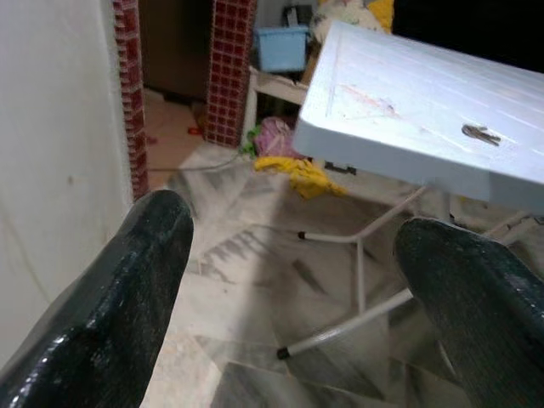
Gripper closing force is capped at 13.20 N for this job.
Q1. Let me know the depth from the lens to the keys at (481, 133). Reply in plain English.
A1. Around 18.4 inches.

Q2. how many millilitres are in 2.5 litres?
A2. There are 2500 millilitres in 2.5 litres.

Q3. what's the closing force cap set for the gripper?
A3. 13.20 N

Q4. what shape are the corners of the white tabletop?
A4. The tabletop's corners are rounded.

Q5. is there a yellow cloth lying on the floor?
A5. Yes, a yellow cloth is lying on the floor.

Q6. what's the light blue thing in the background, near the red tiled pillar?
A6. It's a light blue plastic bin or basket.

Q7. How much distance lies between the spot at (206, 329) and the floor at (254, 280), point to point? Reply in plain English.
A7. Somewhere around 8.6 inches.

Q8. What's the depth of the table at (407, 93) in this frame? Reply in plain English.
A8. About 21.6 inches.

